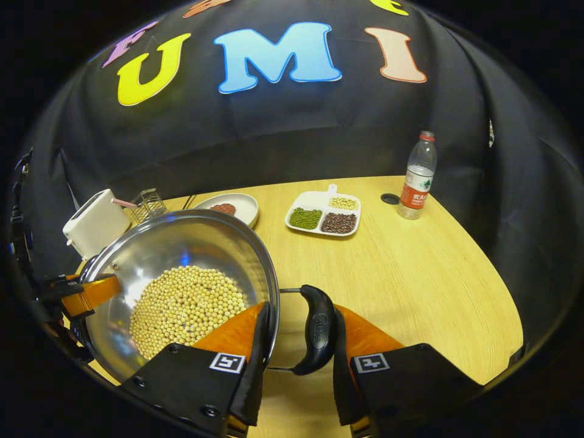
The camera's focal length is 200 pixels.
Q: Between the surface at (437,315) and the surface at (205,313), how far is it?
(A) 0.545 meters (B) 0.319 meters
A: B
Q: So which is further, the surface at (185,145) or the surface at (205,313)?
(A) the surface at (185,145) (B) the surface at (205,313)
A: A
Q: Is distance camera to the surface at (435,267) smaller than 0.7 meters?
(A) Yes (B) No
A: A
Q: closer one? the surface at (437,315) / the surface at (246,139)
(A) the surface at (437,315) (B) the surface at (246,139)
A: A
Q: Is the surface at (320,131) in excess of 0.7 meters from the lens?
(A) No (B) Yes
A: A
